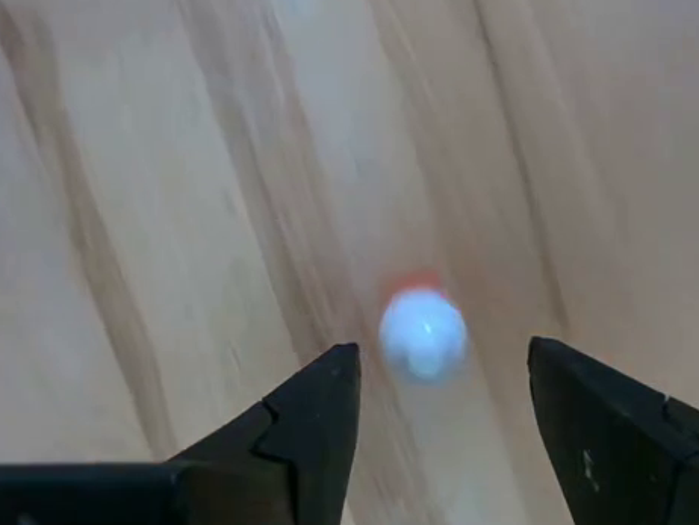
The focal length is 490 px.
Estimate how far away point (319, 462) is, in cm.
7.2
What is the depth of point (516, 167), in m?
0.129
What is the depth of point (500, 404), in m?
0.135
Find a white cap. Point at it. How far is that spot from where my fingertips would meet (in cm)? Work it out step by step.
Where the fingertips would meet: at (441, 352), depth ≈ 11.0 cm
White cap: at (422, 333), depth ≈ 12.2 cm
Forward = object depth − fingertip depth = 12.2 − 11.0 = 1.2 cm
Right of the fingertips ≈ -0.3 cm
Down from the fingertips ≈ -0.3 cm
Straight-line distance = √(forward² + right² + down²) = √(1.2² + (-0.3)² + (-0.3)²) = 1.3 cm
